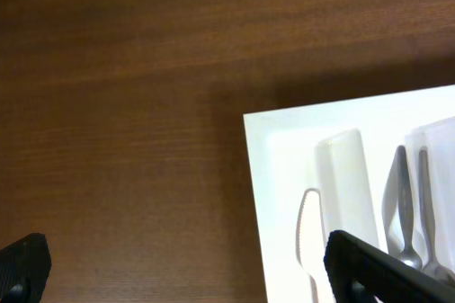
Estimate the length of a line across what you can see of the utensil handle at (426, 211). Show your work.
Physical size: about 9.7 cm
Edges: (420, 150), (432, 258)
Size in pixels = sqrt((432 - 420)^2 + (258 - 150)^2) = 109 px
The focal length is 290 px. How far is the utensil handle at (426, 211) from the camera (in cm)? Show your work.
Distance from the camera = focal length * physical size / size in pixels = 290 * 9.7 / 109 = 25.8 cm
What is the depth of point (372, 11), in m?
0.285
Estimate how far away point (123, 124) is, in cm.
32.9
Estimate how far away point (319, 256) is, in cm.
27.8
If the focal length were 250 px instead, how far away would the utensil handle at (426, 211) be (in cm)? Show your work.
Distance from the camera = focal length * physical size / size in pixels = 250 * 9.7 / 109 = 22.2 cm
